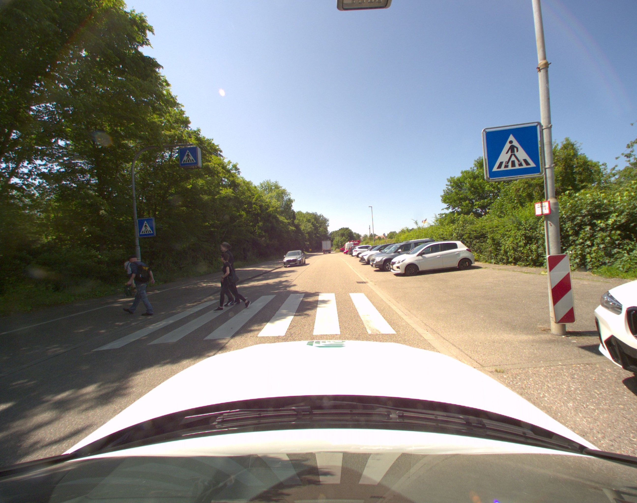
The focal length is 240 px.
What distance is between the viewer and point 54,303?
8.03 m

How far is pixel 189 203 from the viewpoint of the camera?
1834 centimetres

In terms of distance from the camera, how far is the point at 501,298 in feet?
19.0

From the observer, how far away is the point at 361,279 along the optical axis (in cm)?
1180

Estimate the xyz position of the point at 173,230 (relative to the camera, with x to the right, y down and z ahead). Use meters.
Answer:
(-9.92, -1.28, 15.82)

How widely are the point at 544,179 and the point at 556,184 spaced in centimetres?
65

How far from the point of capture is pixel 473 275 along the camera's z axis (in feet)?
30.5

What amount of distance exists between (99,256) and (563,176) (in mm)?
22515

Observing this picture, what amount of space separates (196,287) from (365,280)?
7998 mm

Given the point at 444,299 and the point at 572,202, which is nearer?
the point at 444,299

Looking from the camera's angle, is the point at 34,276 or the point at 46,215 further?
the point at 46,215

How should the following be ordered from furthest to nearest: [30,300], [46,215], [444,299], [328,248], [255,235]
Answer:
[328,248], [255,235], [46,215], [30,300], [444,299]

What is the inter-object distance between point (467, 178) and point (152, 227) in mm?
11256

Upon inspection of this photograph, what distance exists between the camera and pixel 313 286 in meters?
9.86

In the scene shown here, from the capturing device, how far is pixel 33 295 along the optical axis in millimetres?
8521

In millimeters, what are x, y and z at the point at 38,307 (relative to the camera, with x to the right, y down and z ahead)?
(-9119, 1816, 7652)

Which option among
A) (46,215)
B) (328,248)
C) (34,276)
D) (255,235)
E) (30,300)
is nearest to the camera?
(30,300)

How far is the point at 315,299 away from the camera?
7.14 meters

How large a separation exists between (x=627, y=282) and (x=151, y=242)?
1651cm

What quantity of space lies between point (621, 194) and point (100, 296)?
17802 mm

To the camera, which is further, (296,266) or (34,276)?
(296,266)

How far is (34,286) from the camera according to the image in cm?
858

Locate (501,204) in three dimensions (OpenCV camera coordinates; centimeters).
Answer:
(1284, -323, 1711)
